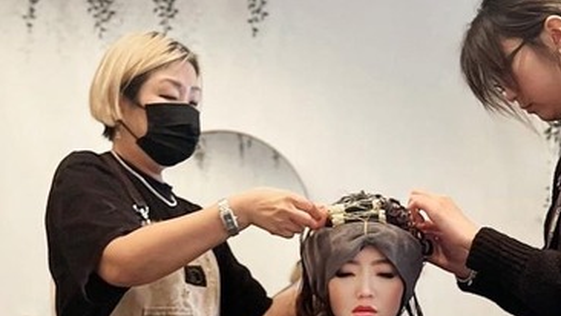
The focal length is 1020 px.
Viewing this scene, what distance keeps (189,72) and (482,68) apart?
0.72ft

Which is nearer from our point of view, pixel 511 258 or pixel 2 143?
pixel 511 258

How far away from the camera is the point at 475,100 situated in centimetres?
73

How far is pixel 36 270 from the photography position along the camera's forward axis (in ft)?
2.55

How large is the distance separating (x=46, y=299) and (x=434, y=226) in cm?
30

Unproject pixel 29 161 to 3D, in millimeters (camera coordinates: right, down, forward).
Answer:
(-197, 3, 811)

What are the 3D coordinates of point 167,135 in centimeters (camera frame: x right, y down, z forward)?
(-8, -2, 77)

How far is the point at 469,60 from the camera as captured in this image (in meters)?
0.73

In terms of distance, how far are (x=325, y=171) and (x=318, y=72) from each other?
8cm

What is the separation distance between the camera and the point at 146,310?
2.36ft

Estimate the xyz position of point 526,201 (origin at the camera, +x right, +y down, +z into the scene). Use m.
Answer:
(0.17, 0.03, 0.70)

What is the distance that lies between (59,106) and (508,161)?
0.35 metres

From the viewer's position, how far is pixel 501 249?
2.26 feet

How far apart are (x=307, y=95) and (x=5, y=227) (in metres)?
0.26

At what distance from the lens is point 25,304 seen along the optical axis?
78 centimetres

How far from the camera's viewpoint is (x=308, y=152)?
0.75 m

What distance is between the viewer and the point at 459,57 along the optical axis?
733 mm

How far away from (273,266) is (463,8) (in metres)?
0.23

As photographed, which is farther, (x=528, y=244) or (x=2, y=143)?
(x=2, y=143)

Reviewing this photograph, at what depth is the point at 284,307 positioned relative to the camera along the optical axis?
72cm
